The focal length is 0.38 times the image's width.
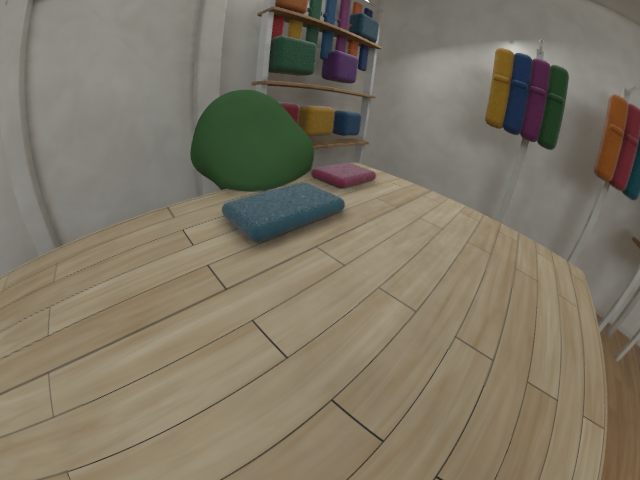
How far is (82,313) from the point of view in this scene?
33.0 centimetres

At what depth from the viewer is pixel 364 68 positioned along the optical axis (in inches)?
84.34

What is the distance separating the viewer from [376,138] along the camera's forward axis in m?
2.945

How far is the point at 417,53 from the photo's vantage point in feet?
6.824

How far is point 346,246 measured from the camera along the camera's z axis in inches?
25.53

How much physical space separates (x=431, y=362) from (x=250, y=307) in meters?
0.350

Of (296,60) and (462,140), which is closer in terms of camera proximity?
(296,60)

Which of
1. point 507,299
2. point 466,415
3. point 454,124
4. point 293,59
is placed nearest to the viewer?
point 466,415

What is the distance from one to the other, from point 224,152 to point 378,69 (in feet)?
8.891

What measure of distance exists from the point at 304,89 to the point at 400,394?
8.258 feet

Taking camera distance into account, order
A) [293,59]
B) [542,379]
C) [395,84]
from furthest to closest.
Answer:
[395,84]
[293,59]
[542,379]

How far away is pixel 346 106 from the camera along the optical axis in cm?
262.0

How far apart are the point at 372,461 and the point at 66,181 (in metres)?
2.083

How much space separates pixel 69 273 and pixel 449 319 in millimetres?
958

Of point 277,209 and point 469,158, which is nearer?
point 277,209

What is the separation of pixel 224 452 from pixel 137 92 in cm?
193.6

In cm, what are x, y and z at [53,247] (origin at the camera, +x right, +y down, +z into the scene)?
(-186.9, 5.3, 96.8)

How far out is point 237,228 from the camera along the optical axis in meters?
0.674

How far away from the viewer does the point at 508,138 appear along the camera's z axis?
1.794m

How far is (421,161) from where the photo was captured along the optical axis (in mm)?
2625

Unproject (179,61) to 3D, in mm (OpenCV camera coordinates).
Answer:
(-1008, -1281, 1212)

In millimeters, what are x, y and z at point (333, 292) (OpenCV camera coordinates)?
(28, 109, 499)

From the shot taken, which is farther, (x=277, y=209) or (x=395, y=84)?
(x=395, y=84)
